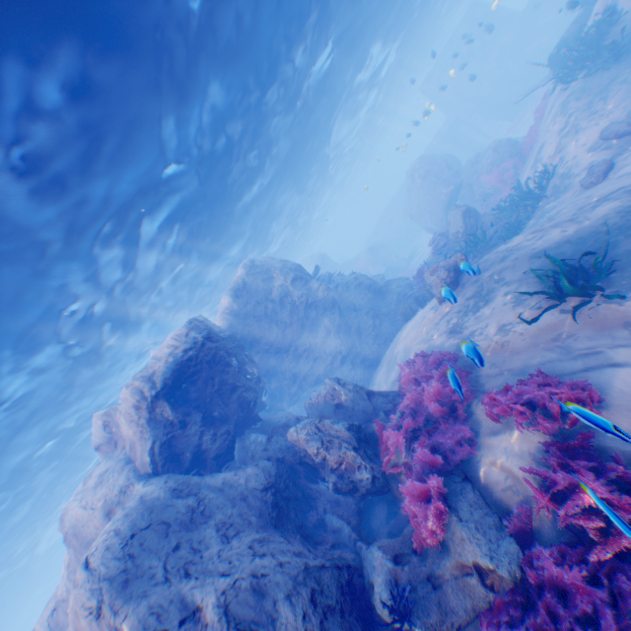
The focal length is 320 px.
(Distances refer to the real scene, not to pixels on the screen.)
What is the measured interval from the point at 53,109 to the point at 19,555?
34.2 metres

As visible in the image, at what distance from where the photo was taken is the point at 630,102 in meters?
11.2

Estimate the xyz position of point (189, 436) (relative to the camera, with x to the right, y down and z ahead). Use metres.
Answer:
(-3.37, 3.24, 8.45)

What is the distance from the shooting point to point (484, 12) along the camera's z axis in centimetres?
3328

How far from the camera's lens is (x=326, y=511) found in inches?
291

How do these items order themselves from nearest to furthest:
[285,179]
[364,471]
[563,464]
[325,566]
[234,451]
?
[563,464]
[325,566]
[364,471]
[234,451]
[285,179]

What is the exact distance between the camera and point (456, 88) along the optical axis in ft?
121

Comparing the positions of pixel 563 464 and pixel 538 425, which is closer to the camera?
pixel 563 464

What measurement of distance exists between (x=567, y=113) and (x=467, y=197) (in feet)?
29.9

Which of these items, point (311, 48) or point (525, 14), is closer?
point (311, 48)

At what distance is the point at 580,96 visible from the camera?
1315 cm

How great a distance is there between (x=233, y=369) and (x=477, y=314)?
7.27 m

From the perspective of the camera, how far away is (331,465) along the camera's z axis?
7027 millimetres

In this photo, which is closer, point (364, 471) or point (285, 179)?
point (364, 471)

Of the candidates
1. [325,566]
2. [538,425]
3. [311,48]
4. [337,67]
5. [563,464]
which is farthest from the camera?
[337,67]

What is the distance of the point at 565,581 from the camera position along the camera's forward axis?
3432 millimetres

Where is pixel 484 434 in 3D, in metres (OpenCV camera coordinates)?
(2.96, 2.08, 5.53)

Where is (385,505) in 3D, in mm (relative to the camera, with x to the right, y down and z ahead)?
(1456, 3976, 6609)

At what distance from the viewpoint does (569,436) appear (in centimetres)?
450

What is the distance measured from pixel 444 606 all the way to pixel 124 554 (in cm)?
529

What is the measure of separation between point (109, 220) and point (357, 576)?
11.8 m

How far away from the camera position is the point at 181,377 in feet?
28.1

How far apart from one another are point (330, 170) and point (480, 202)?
17658mm
